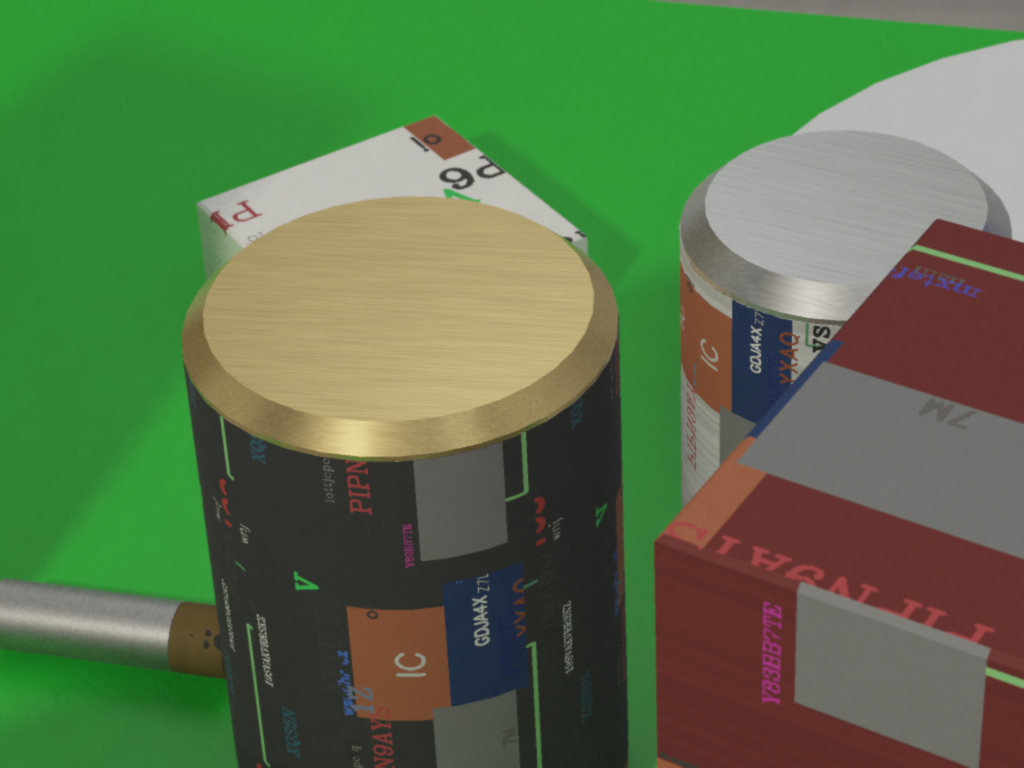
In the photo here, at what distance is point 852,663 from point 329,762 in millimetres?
228

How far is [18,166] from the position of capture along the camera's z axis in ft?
2.411

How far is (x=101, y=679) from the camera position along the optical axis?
0.578 metres

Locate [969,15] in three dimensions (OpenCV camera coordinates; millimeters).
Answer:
(392, -315, 2472)

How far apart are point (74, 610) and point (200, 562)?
1.53 inches

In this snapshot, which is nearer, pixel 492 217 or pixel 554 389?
pixel 554 389

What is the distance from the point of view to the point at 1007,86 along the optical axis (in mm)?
711

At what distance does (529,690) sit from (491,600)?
2.4 centimetres

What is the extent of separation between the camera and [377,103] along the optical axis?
2.469 feet

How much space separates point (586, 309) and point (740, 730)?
0.610ft

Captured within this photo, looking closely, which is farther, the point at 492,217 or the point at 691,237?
the point at 492,217

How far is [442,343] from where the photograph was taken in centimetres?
47.7

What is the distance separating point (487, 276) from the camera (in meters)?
0.492

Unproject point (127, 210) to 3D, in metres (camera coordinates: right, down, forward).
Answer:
(-0.095, -0.043, 0.716)

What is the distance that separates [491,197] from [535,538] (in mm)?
201

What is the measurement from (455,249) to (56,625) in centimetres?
13.1

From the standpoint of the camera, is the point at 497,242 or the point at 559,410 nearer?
the point at 559,410

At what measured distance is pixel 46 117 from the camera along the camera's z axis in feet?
2.473

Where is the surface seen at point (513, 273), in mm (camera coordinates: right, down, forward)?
(0, -19, 492)

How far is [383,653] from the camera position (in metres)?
0.485

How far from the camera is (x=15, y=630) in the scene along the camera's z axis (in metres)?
0.576
